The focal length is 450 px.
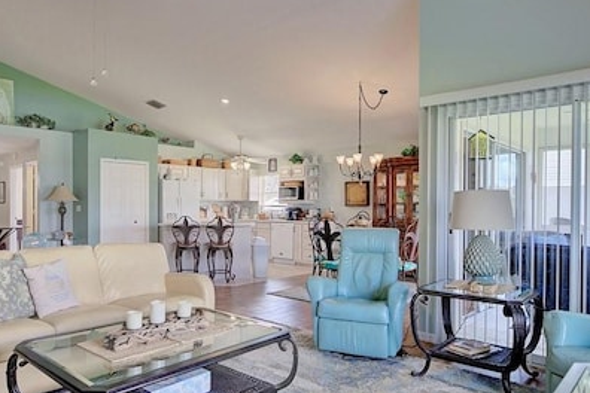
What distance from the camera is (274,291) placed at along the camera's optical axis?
6.38m

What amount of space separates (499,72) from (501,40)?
242mm

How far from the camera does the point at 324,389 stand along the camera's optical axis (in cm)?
294

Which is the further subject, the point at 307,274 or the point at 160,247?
the point at 307,274

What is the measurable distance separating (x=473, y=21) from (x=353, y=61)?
73.8 inches

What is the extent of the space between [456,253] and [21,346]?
11.3ft

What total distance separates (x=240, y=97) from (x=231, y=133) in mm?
1958

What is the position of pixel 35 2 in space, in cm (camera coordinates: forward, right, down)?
(541, -326, -243)

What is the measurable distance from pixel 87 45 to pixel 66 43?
34 centimetres

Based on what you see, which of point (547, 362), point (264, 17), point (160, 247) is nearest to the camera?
point (547, 362)

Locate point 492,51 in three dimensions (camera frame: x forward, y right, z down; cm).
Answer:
(386, 158, -117)

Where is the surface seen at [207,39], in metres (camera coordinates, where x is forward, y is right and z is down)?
(5.65, -1.11, -1.98)

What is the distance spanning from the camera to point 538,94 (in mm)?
3715

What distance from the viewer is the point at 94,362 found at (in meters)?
1.99

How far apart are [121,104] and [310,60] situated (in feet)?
15.0

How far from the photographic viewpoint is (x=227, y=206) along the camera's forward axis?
1051 centimetres

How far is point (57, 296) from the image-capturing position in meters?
2.97

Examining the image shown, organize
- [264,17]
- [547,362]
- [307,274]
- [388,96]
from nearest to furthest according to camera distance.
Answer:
[547,362], [264,17], [388,96], [307,274]

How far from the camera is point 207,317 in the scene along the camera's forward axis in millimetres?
2777

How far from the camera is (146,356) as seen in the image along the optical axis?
2071 mm

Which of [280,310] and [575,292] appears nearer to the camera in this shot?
[575,292]

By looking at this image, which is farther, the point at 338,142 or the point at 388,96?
the point at 338,142

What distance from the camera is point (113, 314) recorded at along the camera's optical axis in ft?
9.76
